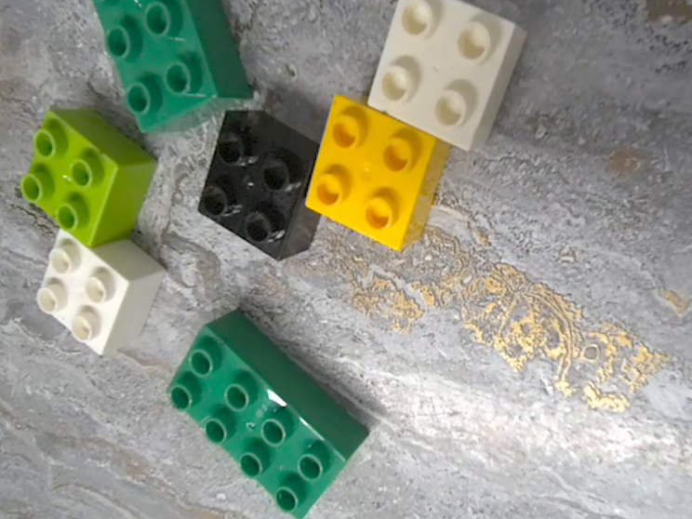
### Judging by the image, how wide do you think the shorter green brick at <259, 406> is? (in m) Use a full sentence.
Side to side, the width of the shorter green brick at <259, 406> is about 0.036 metres.

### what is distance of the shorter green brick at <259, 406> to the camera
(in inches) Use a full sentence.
The camera sees the shorter green brick at <259, 406> at a depth of 8.2 inches.

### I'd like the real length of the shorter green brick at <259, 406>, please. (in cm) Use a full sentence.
Tip to tip, the shorter green brick at <259, 406> measures about 6.2 centimetres.

